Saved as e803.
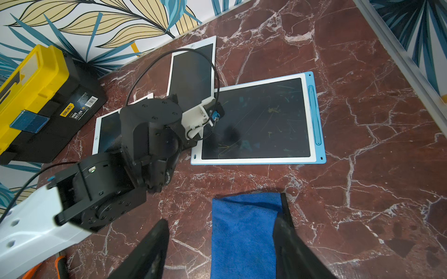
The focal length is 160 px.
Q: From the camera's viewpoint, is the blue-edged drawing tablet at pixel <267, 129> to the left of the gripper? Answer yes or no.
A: no
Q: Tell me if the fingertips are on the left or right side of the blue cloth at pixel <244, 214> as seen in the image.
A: left
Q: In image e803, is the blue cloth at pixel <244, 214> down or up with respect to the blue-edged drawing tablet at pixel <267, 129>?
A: down
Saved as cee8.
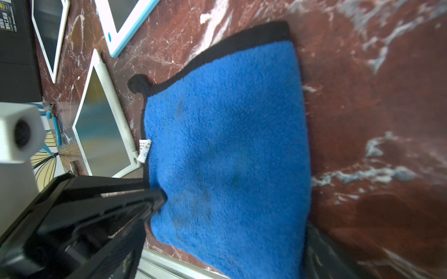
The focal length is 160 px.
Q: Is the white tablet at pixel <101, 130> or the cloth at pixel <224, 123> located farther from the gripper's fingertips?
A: the white tablet
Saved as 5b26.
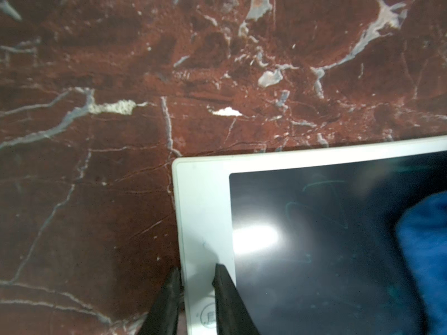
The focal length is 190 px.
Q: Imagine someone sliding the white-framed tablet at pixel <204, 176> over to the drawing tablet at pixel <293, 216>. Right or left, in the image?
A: right
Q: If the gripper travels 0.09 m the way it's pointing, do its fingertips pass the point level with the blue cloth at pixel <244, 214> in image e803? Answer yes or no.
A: no
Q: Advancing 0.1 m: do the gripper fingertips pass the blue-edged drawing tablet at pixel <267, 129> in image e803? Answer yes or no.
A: no
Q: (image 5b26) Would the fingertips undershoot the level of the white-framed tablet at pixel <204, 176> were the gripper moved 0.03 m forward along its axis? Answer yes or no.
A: no
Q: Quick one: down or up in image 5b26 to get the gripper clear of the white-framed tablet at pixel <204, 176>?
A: down
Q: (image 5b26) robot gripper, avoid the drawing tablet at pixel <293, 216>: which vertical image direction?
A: down
